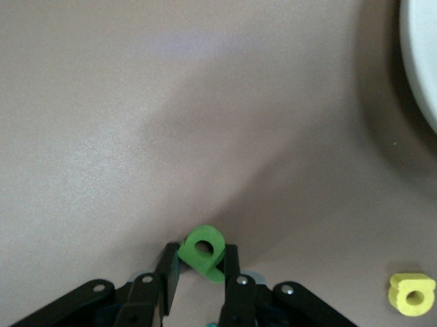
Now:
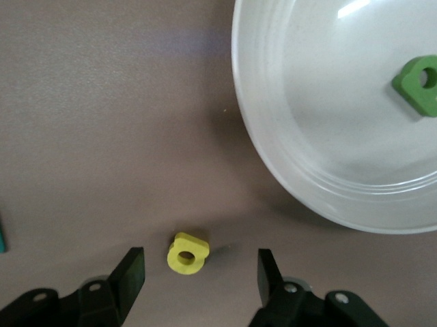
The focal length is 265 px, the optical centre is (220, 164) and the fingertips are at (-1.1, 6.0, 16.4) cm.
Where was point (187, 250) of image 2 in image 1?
[413, 289]
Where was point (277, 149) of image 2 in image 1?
out of view
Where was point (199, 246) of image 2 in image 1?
[424, 280]
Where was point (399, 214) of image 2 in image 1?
out of view
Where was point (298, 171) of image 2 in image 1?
out of view
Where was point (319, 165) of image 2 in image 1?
out of view
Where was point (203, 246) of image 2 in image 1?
[427, 279]
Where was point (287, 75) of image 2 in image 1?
out of view
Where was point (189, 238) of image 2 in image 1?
[411, 276]
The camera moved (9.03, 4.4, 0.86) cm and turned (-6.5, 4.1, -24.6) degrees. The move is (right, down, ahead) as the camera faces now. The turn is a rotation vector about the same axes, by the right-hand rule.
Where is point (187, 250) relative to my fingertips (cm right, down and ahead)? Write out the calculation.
In image 1: (413, 289)
Lens distortion: small
Corrected for the turn = (413, 289) rotated by (6.5, -4.1, 24.6) degrees = (320, 308)
Disparity in x = 320 - 187 = 133 px
Pixels from centre = 320 - 220 = 100 px
Depth = (focal length * move right - pixels from centre * move ahead) / disparity = (265 * 9.03 - 100 * 0.86) / 133 = (2392.95 - 86) / 133 = 2306.95 / 133 = 17.3 cm
Right of the camera = (x - centre x) * depth / focal length = (187 - 220) * 17.3 / 265 = -2.2 cm
Down from the camera = (y - centre y) * depth / focal length = (250 - 164) * 17.3 / 265 = 5.6 cm
Offset = (right, down, depth) - fingertips = (-2.2, 5.6, 17.3) - (-1.1, 6.0, 16.4) = (-1.1, -0.4, 0.9) cm
Between the fingers? maybe
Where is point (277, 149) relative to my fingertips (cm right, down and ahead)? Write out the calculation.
In image 1: out of view, so can't triangulate
Estimated depth ~ 14.4 cm
Right of the camera = (x - centre x) * depth / focal length = (277 - 220) * 14.4 / 265 = 3.1 cm
Down from the camera = (y - centre y) * depth / focal length = (149 - 164) * 14.4 / 265 = -0.8 cm
Offset = (right, down, depth) - fingertips = (3.1, -0.8, 14.4) - (-1.1, 6.0, 16.4) = (4.2, -6.8, -2.0) cm
Between the fingers? no
